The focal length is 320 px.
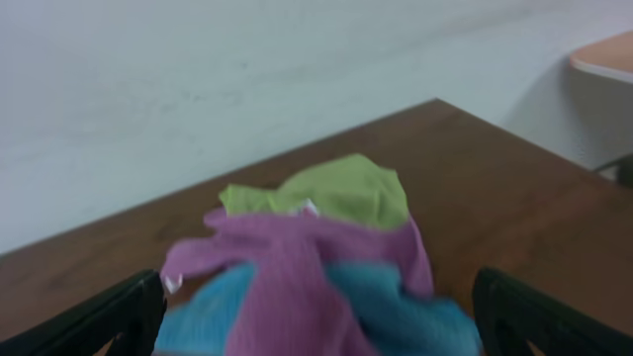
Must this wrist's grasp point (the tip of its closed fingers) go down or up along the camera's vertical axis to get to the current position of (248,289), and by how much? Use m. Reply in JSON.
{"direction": "down", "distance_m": 0.068}

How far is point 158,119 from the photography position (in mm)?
472

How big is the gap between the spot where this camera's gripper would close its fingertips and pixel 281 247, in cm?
23.9

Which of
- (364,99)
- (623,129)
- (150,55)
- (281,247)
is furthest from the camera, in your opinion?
(623,129)

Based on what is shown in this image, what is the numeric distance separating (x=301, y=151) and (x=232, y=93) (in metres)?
0.150

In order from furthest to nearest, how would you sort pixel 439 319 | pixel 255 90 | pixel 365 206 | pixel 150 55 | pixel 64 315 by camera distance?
1. pixel 255 90
2. pixel 150 55
3. pixel 365 206
4. pixel 439 319
5. pixel 64 315

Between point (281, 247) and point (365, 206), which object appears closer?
point (281, 247)

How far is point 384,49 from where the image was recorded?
1.792 feet

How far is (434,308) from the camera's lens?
244 millimetres

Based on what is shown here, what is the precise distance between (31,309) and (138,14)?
381 millimetres

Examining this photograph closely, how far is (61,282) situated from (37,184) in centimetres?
15.1

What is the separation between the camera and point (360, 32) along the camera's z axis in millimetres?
516

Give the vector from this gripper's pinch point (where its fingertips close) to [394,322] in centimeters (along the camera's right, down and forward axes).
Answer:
(6.1, 7.6, 14.7)

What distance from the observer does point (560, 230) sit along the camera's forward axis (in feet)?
1.149

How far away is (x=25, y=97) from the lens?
0.402 metres

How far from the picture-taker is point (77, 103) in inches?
16.73

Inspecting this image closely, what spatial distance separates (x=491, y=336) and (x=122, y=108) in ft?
1.645

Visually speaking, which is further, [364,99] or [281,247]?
[364,99]

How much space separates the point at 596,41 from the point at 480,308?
0.945 m

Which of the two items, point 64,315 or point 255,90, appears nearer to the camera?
point 64,315

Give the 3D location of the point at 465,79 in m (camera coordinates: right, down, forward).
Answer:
(0.306, -0.195, 0.643)

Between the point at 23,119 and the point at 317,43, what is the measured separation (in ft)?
1.364

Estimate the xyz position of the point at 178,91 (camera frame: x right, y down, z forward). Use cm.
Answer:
(-19.6, -12.3, 46.4)

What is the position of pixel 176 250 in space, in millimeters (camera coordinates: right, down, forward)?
(-173, 94, 403)

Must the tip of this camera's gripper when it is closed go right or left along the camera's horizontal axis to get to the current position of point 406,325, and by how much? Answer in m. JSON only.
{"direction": "right", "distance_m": 0.070}

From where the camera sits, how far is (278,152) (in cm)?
57.0

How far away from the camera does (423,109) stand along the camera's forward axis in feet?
2.022
